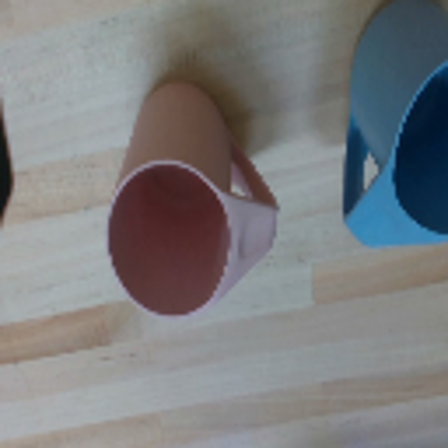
- I need the actual distance from the pink mug near 180,236 to the blue cup near 400,92, not the on-screen one.
Options: 30.4 cm | 16.3 cm
- 16.3 cm
- How far from the camera would you say the blue cup near 400,92 is?
Options: 22.8 cm | 100.7 cm | 61.4 cm | 37.4 cm
- 22.8 cm
- Give the depth of the pink mug near 180,236 relative to the camera.
Options: 20.7 cm | 31.5 cm | 72.5 cm | 47.8 cm
- 31.5 cm
- What's the pink mug near 180,236's width?
Options: 10.8 cm | 19.7 cm
- 10.8 cm
